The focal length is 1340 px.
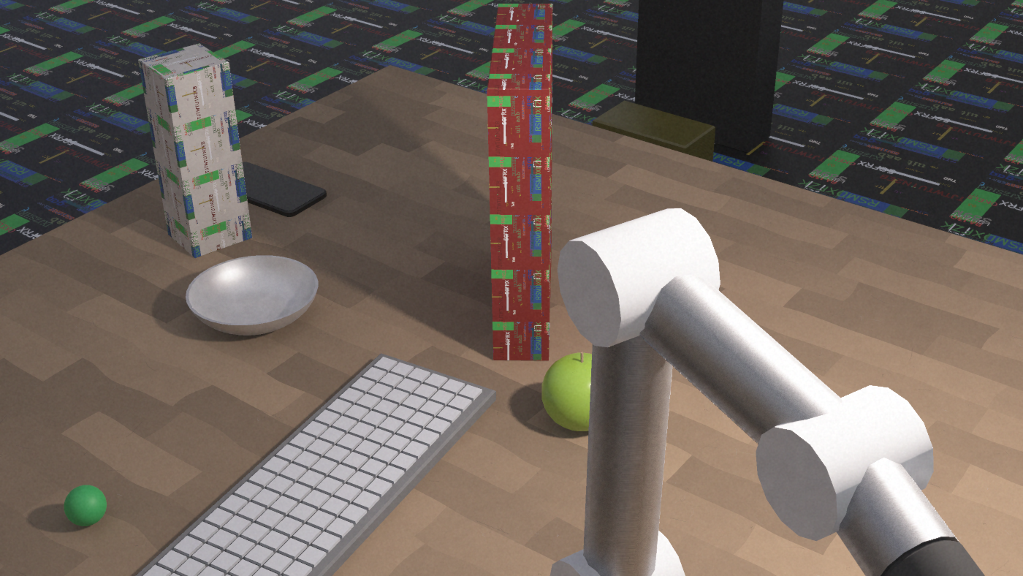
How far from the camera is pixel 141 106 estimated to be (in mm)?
3754

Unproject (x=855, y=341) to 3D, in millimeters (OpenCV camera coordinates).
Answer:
(344, 54, 1337)

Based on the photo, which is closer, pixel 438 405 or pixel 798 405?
pixel 798 405

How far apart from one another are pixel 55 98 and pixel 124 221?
2.44 meters

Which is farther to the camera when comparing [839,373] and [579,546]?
[839,373]

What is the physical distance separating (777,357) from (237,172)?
35.39 inches

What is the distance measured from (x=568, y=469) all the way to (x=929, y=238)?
0.58 meters

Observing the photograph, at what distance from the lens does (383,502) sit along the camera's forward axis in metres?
1.12

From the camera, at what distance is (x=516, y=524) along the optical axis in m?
1.12

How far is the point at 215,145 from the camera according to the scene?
4.737 feet

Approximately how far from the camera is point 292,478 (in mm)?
1145

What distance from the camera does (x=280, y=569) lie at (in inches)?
41.41

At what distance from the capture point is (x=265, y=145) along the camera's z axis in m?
1.73

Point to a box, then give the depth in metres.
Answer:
(521,180), 1.209 metres

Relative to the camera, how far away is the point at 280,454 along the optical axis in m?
1.17

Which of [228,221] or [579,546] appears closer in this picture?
[579,546]

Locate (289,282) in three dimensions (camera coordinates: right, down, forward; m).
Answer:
(-0.235, -0.006, 1.417)

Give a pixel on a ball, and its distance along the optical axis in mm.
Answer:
[85, 505], 1102 mm

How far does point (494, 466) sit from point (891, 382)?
15.63 inches
